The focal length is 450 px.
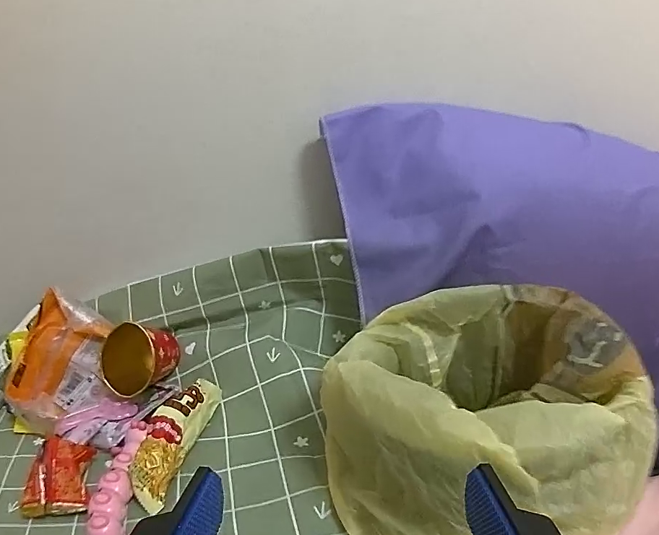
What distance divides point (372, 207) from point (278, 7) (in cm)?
27.2

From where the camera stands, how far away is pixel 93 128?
1.529ft

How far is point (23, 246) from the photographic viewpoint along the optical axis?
1.585 ft

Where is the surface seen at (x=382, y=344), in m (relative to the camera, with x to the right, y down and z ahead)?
(0.042, 0.061, 0.349)

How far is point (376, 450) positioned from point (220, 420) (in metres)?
0.223

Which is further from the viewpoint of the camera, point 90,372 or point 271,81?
point 271,81

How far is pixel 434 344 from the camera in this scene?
0.357 meters

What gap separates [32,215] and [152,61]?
23.8cm

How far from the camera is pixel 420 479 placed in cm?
23.3

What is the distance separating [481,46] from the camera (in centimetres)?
52.2

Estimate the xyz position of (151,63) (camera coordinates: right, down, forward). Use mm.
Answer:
(-205, -249, 460)

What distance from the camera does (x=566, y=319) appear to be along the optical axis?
0.307m

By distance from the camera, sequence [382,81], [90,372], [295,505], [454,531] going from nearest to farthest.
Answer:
1. [454,531]
2. [295,505]
3. [90,372]
4. [382,81]

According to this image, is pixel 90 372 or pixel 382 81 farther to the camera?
pixel 382 81

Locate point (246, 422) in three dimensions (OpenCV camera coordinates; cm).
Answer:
(-8.5, 15.2, 42.3)

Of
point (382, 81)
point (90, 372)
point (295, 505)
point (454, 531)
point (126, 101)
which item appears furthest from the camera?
point (382, 81)

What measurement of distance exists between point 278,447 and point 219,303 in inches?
7.43

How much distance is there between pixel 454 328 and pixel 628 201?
1.109 ft

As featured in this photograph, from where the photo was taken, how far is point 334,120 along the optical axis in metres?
0.485

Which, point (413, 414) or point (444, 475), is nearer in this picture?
point (444, 475)

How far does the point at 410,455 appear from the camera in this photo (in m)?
0.239

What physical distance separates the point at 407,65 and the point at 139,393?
0.490 metres

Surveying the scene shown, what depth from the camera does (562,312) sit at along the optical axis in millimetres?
314
